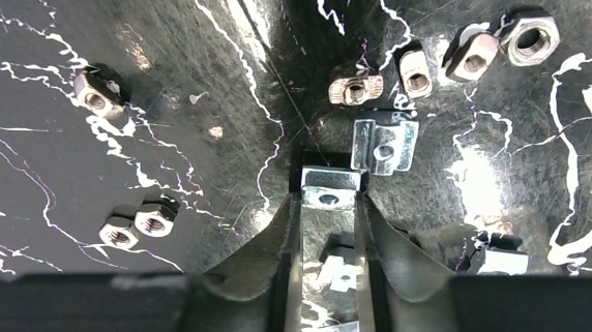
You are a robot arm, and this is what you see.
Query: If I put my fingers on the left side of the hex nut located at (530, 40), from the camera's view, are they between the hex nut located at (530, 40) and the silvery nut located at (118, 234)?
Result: Yes.
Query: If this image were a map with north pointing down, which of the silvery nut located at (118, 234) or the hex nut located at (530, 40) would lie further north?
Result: The silvery nut.
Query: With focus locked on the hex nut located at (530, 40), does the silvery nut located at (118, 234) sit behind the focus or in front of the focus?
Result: Behind the focus.
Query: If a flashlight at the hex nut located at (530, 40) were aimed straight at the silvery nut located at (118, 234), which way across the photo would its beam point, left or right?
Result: Left.
